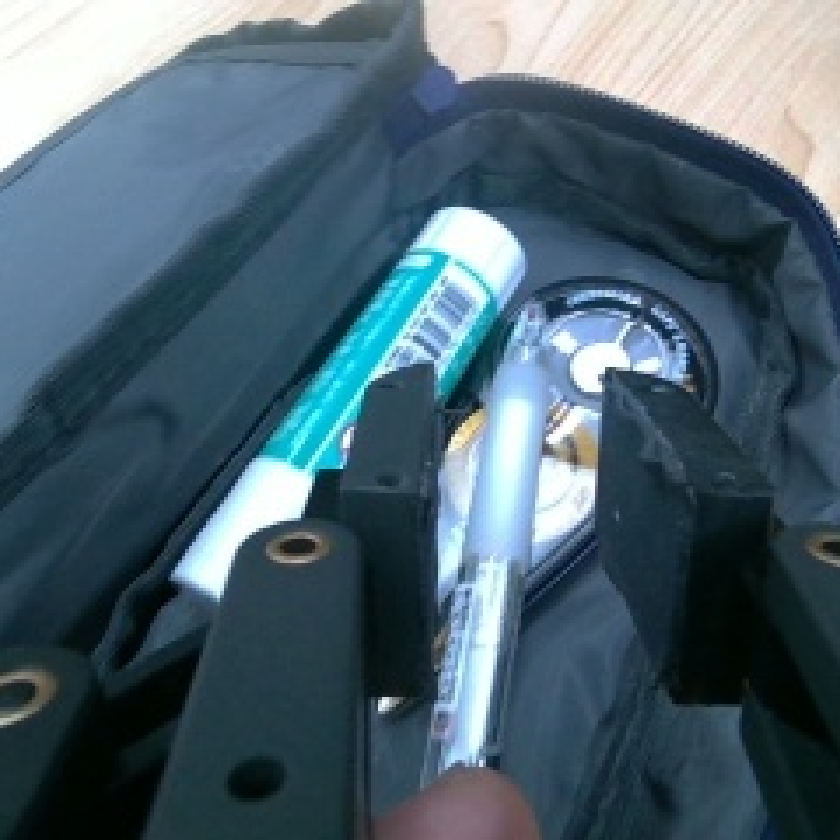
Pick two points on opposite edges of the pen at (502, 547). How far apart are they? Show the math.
Actual size ≈ 1.1 cm
Opposite edges: (467, 542), (529, 552)
Apparent size = √((529 − 467)² + (552 − 542)²) = 63 px
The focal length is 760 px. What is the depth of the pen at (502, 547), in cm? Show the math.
Depth = focal length × actual size ÷ apparent size = 760 × 1.1 ÷ 63 = 13.3 cm
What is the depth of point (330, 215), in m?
0.16
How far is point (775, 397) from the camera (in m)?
0.16
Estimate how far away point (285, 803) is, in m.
0.05
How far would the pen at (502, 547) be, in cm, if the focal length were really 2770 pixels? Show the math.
Depth = focal length × actual size ÷ apparent size = 2770 × 1.1 ÷ 63 = 48.4 cm
